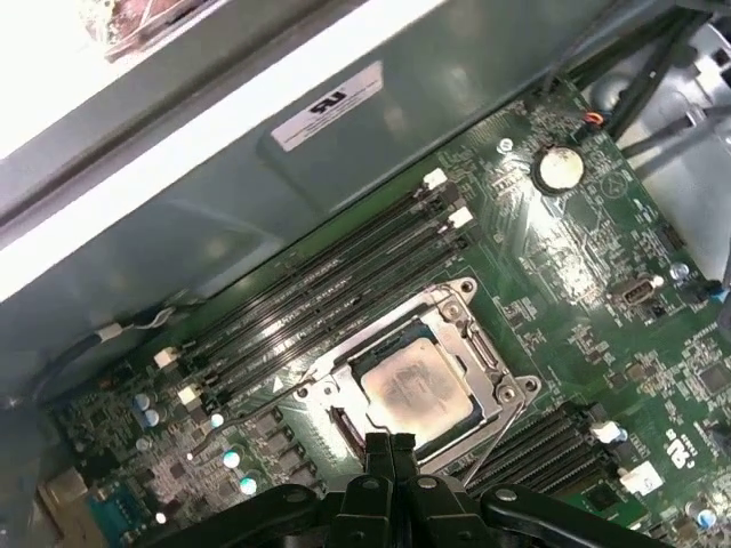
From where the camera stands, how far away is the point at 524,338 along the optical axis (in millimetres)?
215

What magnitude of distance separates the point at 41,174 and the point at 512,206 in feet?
0.62

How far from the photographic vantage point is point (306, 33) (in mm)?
70

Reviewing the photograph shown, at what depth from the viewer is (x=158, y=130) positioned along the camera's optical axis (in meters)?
0.07

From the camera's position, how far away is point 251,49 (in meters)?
0.07

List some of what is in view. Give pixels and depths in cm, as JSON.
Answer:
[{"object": "thin grey frame cpu cover", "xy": [490, 363], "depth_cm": 21.0}]

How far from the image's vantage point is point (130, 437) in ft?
0.74

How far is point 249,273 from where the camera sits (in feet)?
0.73

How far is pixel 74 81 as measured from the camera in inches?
9.65

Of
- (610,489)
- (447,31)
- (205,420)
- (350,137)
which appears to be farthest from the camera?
(205,420)

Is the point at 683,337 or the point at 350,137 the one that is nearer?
the point at 350,137

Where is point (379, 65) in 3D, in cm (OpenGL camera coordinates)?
(0.4, 4.9, -10.4)

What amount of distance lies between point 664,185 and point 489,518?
7.87 inches

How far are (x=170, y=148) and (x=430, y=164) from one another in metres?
0.16

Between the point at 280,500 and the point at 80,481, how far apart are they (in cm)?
14.7

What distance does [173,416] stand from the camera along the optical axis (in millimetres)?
223

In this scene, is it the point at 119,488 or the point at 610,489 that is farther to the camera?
the point at 119,488

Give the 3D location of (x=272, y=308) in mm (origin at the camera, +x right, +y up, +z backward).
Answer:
(-44, -14, -220)
